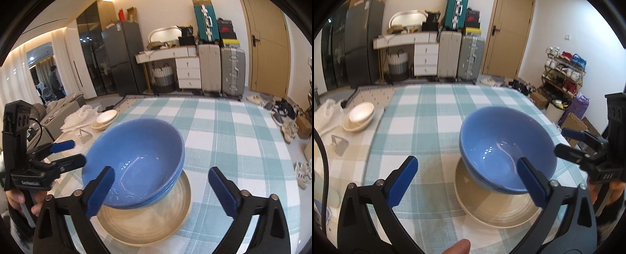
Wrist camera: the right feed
What distance separates the deep blue bowl at (507,150) from the wide beige plate at (497,207)? (in metres) Reply in plain English. The real-world distance between the deep blue bowl at (507,150) and the wide beige plate at (497,207) is approximately 0.14 m.
For this photo, is the deep blue bowl at (507,150) or the wide beige plate at (497,207) closer to the camera? Reply in plain English. Measured from the camera, the closer of the deep blue bowl at (507,150) and the wide beige plate at (497,207) is the wide beige plate.
Is the point at (420,78) located more distant from the camera compared to the point at (429,157)? Yes or no? yes
